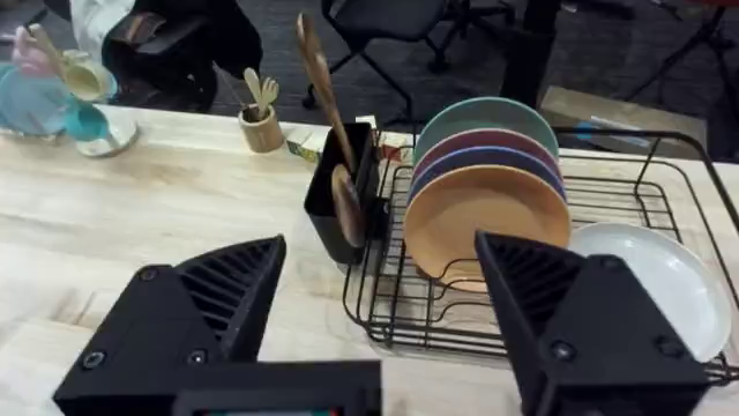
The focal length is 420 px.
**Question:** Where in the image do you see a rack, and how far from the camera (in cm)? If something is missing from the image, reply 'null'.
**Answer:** [393, 312], 50.2 cm

